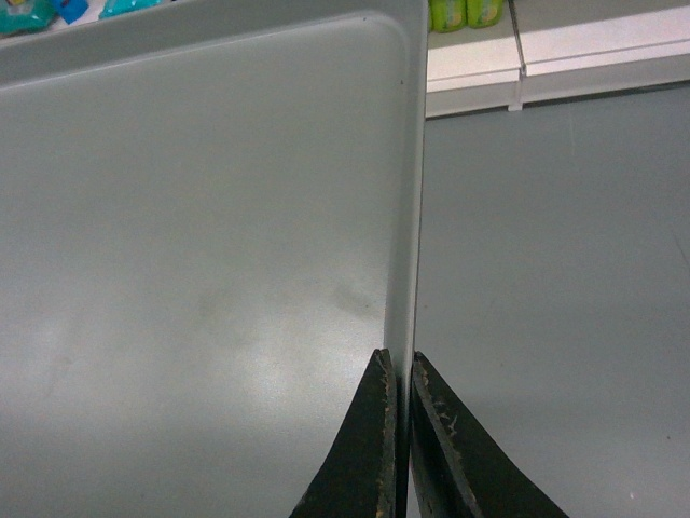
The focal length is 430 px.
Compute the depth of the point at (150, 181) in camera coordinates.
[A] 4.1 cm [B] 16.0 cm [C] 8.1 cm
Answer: [B]
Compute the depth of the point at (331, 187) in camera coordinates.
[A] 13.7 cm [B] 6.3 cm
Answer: [A]
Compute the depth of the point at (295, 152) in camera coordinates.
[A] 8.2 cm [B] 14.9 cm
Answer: [B]
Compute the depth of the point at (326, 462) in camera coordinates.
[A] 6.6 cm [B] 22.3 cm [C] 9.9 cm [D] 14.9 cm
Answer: [A]
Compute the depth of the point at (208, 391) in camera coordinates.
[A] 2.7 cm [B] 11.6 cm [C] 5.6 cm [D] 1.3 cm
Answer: [B]
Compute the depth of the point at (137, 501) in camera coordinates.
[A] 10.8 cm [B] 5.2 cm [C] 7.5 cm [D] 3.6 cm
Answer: [A]
